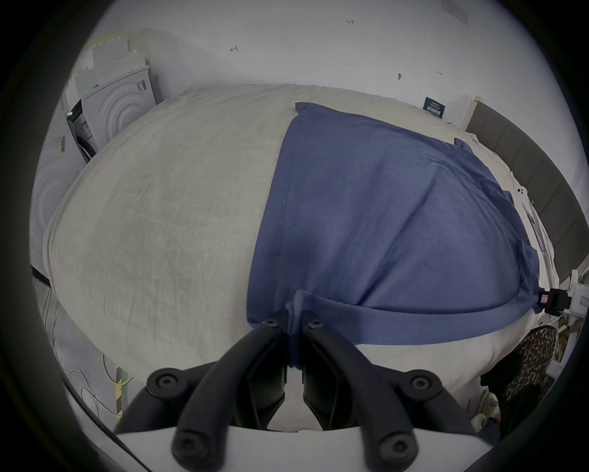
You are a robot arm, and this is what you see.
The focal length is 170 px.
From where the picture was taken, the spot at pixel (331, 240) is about 6 in away.
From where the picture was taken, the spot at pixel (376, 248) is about 6 in away.
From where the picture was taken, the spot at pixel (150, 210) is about 6 in away.
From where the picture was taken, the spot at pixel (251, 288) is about 5 in away.
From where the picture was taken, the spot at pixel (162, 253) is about 5 in away.
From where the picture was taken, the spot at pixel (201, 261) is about 5 in away.
